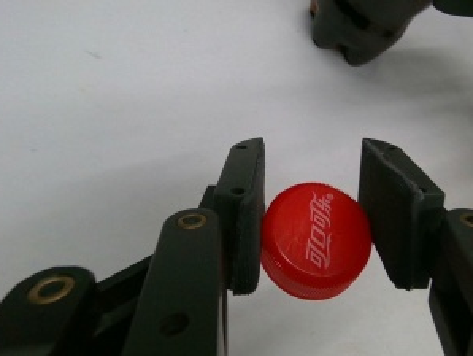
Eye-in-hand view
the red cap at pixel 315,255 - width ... 1.1 in
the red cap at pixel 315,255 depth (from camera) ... 3.4 in
